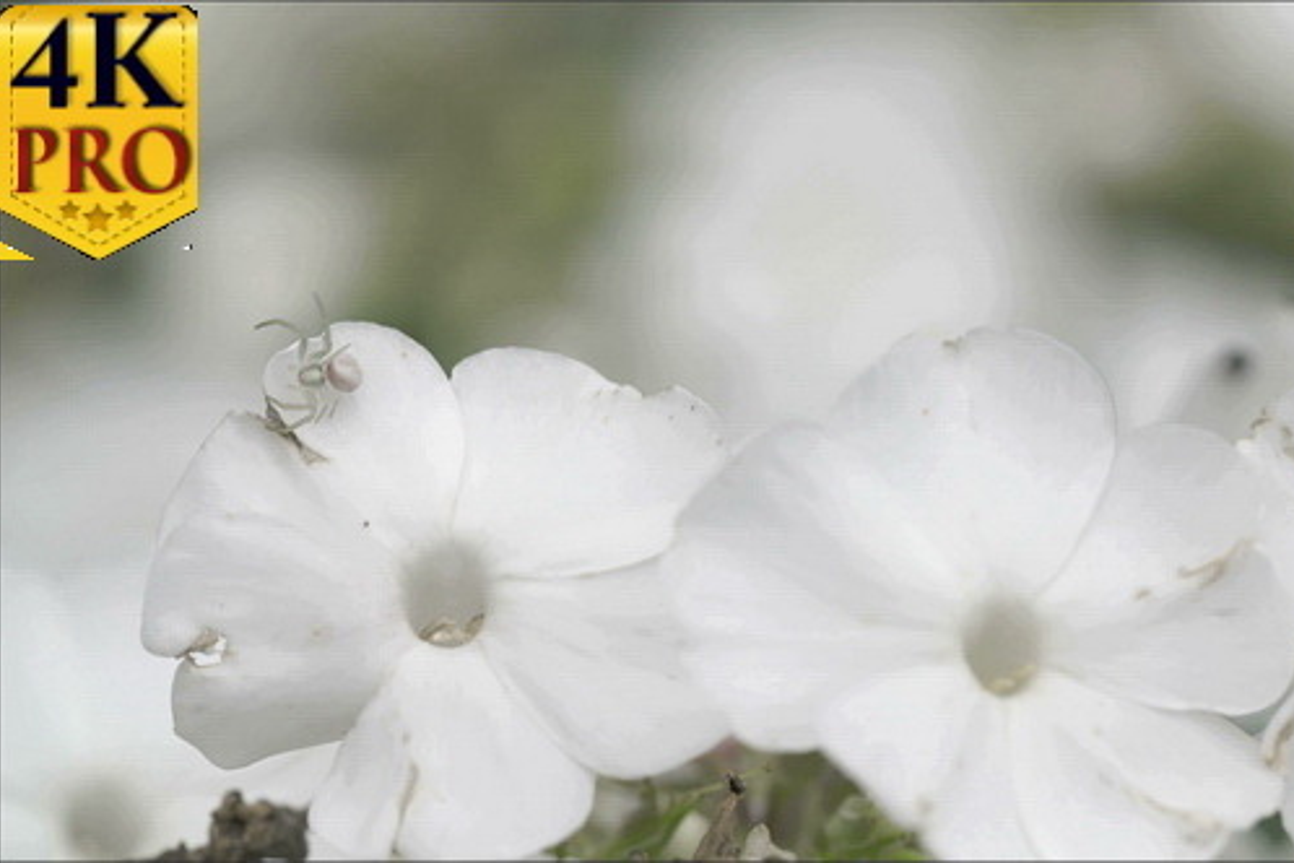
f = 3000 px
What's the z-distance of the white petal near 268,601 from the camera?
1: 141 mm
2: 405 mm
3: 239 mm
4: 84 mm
1: 141 mm
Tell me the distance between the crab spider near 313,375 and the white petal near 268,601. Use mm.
12 mm
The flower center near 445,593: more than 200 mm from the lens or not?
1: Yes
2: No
2: No
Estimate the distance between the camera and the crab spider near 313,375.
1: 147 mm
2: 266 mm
1: 147 mm
